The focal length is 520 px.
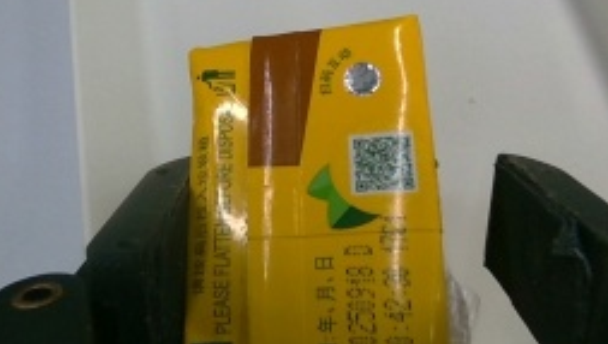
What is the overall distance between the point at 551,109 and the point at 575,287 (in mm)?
127

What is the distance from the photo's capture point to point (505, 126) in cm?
18.4

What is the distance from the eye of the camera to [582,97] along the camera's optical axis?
182 mm

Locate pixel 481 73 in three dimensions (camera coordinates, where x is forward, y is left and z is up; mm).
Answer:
(193, -67, 37)

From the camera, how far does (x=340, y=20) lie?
0.213 m

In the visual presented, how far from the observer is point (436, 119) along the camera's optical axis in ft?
0.626

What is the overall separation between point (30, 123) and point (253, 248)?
0.192 meters

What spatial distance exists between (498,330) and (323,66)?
123mm

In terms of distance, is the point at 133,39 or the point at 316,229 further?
the point at 133,39

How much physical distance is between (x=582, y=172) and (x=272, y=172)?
0.456 feet

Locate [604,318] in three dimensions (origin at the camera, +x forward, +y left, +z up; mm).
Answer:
(70, -41, -20)

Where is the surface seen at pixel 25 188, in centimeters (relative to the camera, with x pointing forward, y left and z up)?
(21.8, 11.4, -0.7)

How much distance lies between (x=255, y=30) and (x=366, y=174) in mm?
160

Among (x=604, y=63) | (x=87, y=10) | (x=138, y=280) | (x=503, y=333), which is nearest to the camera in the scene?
(x=138, y=280)

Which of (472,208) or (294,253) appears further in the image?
(472,208)

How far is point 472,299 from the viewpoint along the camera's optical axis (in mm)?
168

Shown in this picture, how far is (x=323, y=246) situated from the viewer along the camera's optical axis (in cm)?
7.2

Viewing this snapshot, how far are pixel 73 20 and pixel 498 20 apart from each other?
163mm

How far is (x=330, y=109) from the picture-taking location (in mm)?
75

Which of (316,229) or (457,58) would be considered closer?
(316,229)

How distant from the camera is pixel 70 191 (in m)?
0.213

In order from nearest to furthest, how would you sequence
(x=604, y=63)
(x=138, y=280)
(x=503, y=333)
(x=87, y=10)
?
(x=138, y=280)
(x=503, y=333)
(x=604, y=63)
(x=87, y=10)

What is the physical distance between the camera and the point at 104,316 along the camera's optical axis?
6.8 centimetres
